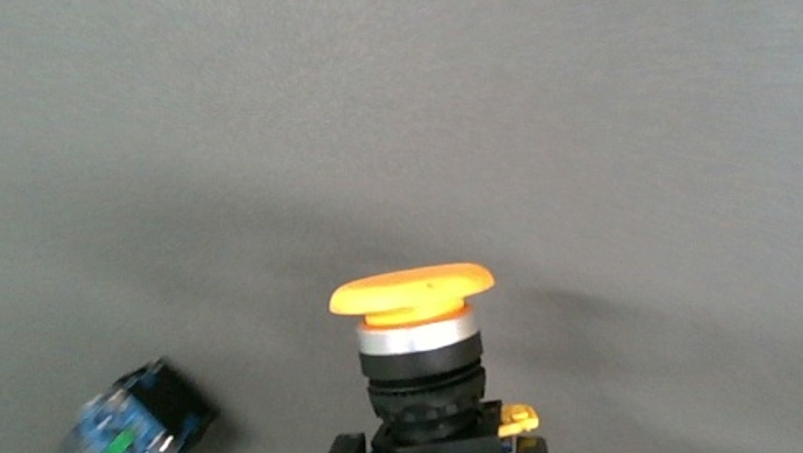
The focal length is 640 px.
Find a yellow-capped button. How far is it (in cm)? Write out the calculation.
Location: (418, 295)
Opposite edges: (331, 310), (492, 284)
Size in pixels = √((492 - 331)² + (310 - 284)²) = 163 px
True size ≈ 3.8 cm
Depth = focal length · true size / size in pixels = 640 · 3.8 / 163 = 14.9 cm
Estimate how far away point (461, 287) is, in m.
0.146
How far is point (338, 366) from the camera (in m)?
0.239
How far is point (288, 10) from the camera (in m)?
0.217
